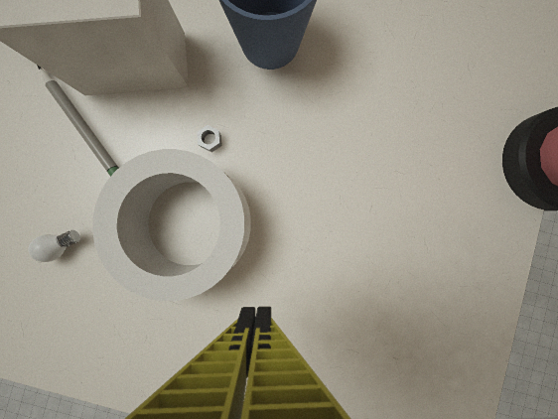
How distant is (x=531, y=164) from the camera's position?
22.8 cm

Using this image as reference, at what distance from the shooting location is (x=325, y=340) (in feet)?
0.791

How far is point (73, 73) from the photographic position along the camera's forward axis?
0.214 metres

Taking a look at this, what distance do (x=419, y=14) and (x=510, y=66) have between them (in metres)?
0.097

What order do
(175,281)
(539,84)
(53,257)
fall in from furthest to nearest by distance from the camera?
1. (539,84)
2. (53,257)
3. (175,281)

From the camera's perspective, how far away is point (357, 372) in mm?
240

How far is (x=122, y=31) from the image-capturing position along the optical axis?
0.173 m

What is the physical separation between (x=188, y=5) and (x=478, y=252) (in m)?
0.351

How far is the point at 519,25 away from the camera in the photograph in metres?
0.254

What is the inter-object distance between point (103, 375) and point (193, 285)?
14.0cm

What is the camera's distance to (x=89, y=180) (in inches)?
9.67

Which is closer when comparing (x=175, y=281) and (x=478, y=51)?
(x=175, y=281)

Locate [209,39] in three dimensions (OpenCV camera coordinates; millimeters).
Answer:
(-65, -158, 252)

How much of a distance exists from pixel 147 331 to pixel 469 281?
293 millimetres

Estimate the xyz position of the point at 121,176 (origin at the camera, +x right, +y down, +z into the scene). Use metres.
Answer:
(-0.116, -0.024, 0.198)

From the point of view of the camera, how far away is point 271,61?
0.233 m

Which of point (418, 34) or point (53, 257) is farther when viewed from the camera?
point (418, 34)
